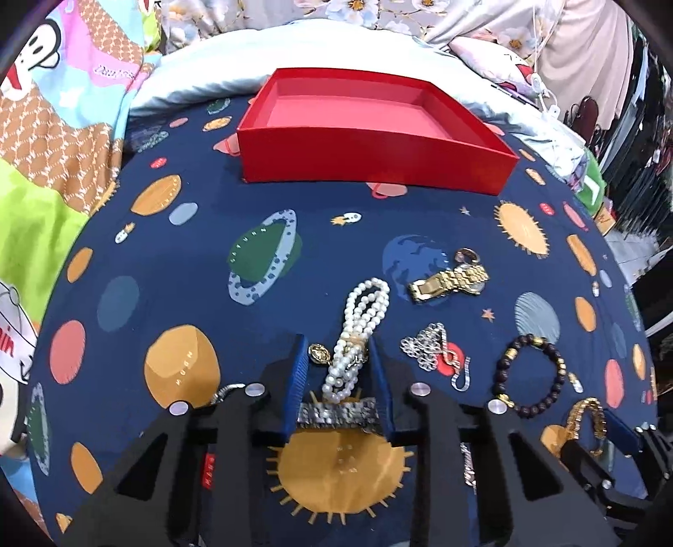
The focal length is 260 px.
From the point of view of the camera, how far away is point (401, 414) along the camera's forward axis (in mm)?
70

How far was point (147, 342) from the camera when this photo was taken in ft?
0.378

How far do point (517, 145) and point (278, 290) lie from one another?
18.76 inches

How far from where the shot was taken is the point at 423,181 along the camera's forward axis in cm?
20.3

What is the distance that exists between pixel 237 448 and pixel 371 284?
0.113 meters

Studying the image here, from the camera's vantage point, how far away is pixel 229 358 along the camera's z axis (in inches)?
4.68

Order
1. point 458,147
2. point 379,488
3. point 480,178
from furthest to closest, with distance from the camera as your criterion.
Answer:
point 480,178 → point 458,147 → point 379,488

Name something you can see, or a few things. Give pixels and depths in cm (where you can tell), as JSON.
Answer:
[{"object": "open red box", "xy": [370, 139], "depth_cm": 16.7}, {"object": "silver watch band", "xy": [337, 415]}, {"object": "white pearl bracelet", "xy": [358, 333]}, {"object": "white pillow", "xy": [295, 55], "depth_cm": 38.0}]

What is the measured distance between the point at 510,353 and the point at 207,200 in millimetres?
240

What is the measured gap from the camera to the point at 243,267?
0.149 meters

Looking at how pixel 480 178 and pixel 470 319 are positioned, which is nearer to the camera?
pixel 470 319

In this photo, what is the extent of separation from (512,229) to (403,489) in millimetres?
219

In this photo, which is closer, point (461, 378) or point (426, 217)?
point (461, 378)

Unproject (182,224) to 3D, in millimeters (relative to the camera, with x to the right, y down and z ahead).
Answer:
(-114, -37, 165)

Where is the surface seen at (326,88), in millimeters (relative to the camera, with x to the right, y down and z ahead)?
(-16, -274, 314)

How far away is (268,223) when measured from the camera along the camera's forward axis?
17.0 centimetres

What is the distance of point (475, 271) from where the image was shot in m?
0.157

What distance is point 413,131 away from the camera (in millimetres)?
277
